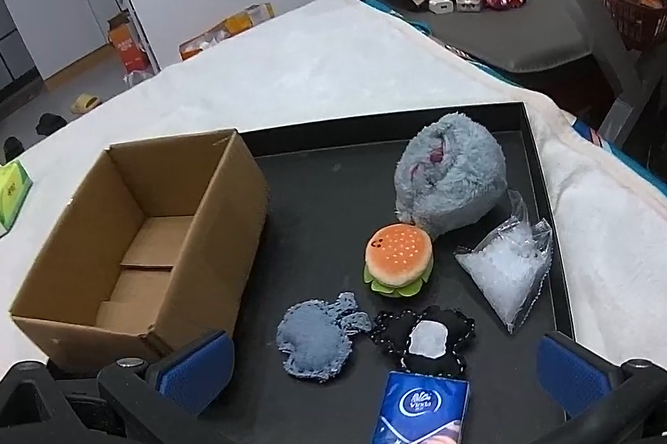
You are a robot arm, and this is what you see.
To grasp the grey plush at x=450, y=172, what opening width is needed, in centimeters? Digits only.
9.6
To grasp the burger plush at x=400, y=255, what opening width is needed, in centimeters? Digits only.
5.0
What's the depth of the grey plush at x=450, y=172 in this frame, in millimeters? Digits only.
345
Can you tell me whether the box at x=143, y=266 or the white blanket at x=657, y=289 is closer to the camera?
white blanket
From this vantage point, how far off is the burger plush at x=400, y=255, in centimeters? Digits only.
34.6
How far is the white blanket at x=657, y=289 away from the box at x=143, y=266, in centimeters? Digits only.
44.9
